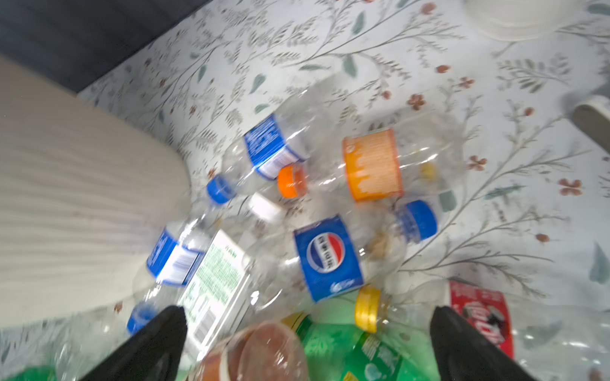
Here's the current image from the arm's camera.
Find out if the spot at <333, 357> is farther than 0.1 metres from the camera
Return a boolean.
true
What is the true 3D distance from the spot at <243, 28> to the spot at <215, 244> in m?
0.308 metres
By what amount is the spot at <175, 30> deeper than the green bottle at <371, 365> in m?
0.272 metres
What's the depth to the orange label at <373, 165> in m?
0.195 metres
